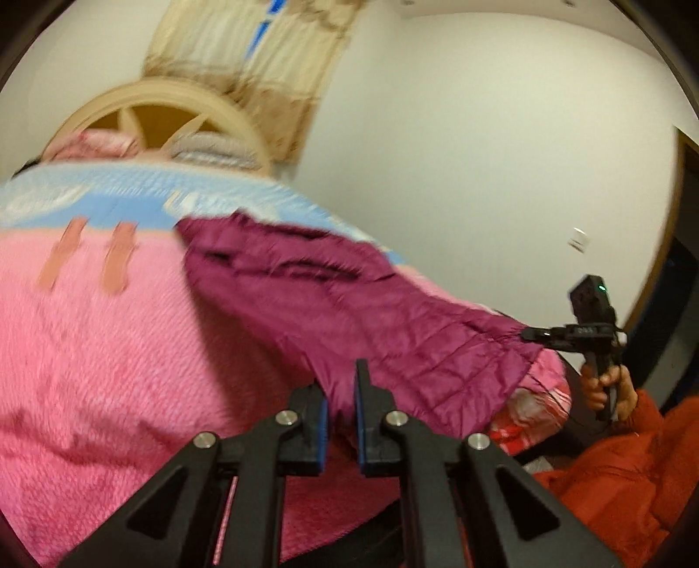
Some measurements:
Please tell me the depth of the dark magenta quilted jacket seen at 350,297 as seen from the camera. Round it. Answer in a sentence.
The range from the camera to the dark magenta quilted jacket seen at 350,297 is 37 centimetres.
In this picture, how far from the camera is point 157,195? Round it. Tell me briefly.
Along the camera's viewing axis, point 157,195 is 55 centimetres out.
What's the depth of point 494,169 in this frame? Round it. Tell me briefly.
From the lens, point 494,169 is about 121 centimetres away.
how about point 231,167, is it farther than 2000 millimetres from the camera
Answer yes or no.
no
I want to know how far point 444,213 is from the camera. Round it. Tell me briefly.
Point 444,213 has a depth from the camera of 150 centimetres.
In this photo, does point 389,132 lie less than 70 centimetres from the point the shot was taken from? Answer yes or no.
no
